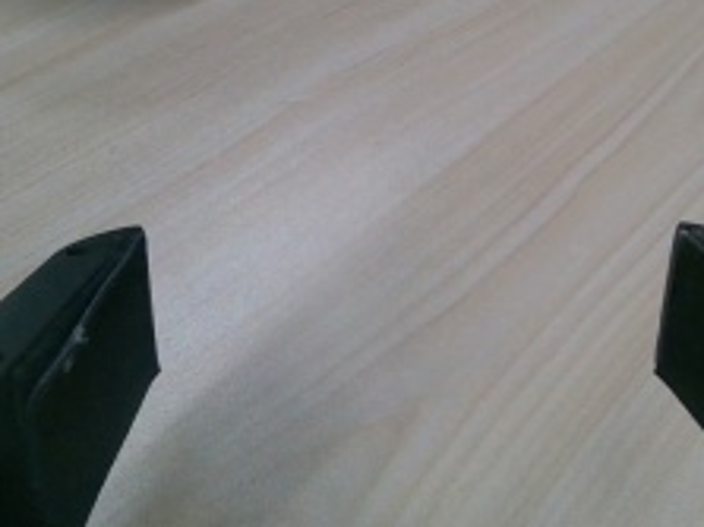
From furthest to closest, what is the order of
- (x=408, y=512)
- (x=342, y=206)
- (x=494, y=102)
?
(x=494, y=102)
(x=342, y=206)
(x=408, y=512)

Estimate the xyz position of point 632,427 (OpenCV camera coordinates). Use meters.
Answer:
(0.063, 0.037, 0.158)

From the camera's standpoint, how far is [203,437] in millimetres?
139

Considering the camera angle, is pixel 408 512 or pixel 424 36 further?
pixel 424 36

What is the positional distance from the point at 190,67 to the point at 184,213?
0.143ft

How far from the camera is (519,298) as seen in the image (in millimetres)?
167

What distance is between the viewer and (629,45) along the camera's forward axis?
0.22 meters

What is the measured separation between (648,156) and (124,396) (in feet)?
0.54

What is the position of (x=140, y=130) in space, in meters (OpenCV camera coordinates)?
(-0.052, -0.032, 0.165)

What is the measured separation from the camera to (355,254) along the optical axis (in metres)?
0.16

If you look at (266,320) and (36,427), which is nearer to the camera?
(36,427)

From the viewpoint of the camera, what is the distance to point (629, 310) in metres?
0.17

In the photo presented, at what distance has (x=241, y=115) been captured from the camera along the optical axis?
0.568 feet

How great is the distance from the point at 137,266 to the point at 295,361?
0.06m

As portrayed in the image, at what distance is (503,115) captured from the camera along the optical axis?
0.19m

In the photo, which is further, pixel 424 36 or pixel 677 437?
pixel 424 36

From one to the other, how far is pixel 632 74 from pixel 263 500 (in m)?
0.17

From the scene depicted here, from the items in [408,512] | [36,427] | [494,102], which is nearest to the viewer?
[36,427]

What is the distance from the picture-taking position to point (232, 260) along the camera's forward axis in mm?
156

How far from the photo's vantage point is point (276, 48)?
0.18 meters

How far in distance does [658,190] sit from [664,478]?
0.08 m

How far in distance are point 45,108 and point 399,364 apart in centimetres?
10.4

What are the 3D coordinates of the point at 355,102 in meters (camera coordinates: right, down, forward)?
(0.001, -0.043, 0.182)
